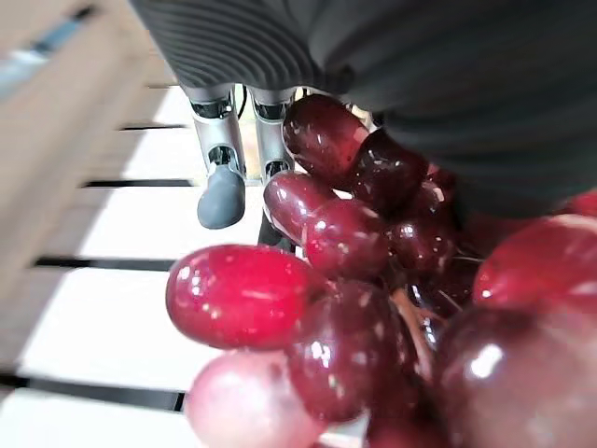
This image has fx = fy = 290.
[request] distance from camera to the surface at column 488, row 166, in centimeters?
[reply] Maybe 6.9 cm.
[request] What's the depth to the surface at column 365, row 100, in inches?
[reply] Close to 2.7 in.
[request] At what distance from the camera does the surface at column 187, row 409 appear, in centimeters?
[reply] About 6.5 cm from the camera.
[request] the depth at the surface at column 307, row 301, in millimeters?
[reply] Roughly 72 mm from the viewpoint.
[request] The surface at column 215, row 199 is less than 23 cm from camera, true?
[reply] yes
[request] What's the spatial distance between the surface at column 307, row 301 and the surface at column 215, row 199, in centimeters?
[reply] Close to 6.4 cm.
